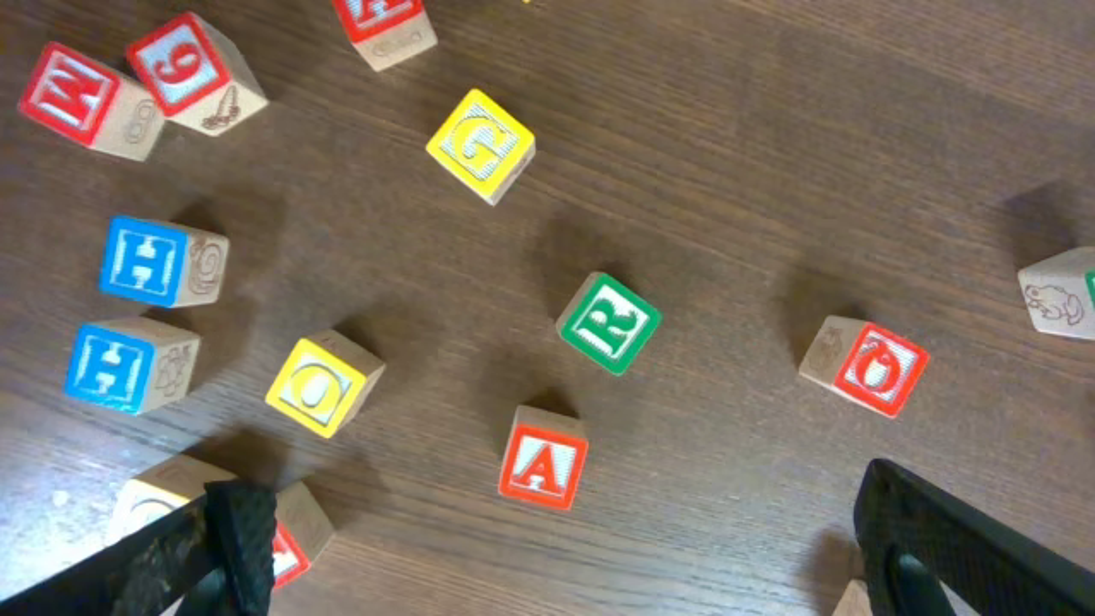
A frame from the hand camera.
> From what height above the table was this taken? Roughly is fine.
25 centimeters.
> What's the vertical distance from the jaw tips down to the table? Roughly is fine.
15 centimeters.
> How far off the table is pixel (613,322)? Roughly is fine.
3 centimeters.
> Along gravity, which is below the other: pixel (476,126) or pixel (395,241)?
Pixel (395,241).
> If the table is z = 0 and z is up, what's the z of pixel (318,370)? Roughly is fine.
3 centimeters.
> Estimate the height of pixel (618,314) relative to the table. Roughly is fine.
3 centimeters.
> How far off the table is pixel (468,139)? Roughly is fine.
3 centimeters.
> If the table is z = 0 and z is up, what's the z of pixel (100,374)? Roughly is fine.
3 centimeters.
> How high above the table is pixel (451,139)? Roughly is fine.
3 centimeters.
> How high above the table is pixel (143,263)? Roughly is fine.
3 centimeters.
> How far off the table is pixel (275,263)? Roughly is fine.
0 centimeters.
